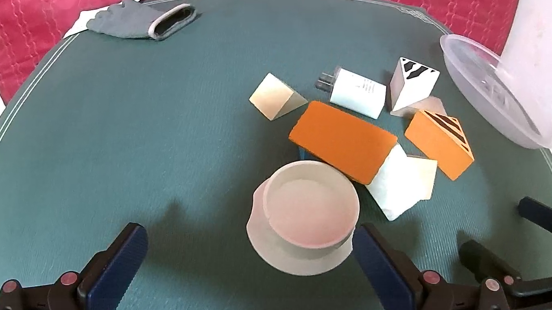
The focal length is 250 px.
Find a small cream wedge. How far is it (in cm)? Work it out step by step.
Location: (276, 95)
Endpoints: (257, 86), (290, 111)
Apparent span = sqrt((290 - 257)**2 + (111 - 86)**2) = 41 px
Actual span ~ 3.2 cm
Distance = focal length * actual span / apparent span = 250 * 3.2 / 41 = 19.5 cm
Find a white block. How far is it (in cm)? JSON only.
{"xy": [405, 183], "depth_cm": 12.4}
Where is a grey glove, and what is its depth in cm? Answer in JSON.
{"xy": [140, 20], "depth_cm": 28.6}
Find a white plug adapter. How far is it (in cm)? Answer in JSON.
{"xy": [355, 92], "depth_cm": 17.6}
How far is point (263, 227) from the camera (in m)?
0.12
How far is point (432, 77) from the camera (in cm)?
16.5
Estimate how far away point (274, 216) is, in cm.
12.0
